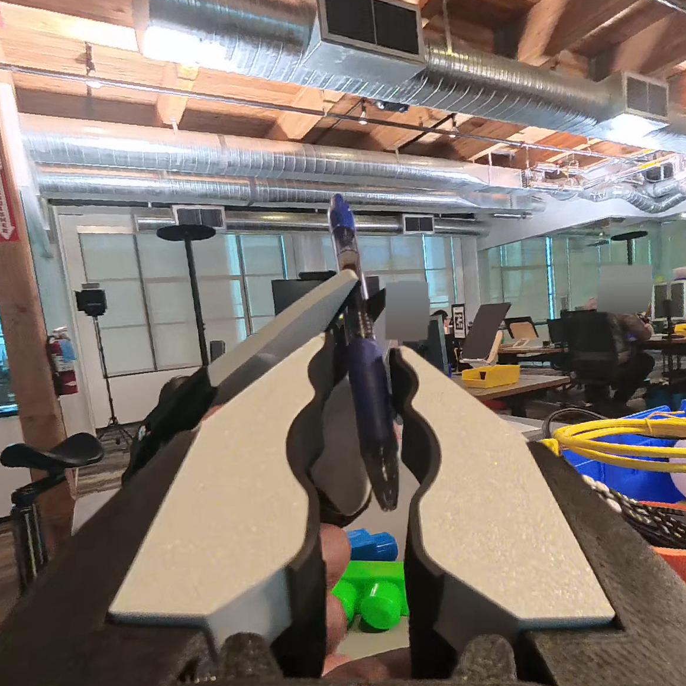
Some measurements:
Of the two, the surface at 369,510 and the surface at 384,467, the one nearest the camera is the surface at 384,467.
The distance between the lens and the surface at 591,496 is 0.078 meters.
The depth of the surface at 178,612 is 0.061 meters.
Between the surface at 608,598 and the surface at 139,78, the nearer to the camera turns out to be the surface at 608,598.
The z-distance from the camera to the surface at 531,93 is 3.600 meters.
